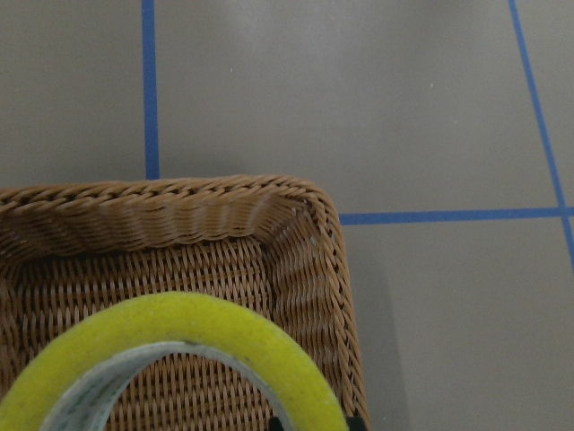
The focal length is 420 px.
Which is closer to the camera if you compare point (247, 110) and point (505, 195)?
Point (247, 110).

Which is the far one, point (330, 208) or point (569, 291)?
Point (569, 291).

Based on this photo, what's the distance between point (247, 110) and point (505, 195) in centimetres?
About 26.6 cm.

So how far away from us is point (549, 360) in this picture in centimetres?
About 38.8 cm.

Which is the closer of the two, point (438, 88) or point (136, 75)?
Point (136, 75).

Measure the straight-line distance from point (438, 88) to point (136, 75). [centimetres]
About 28.4 cm.

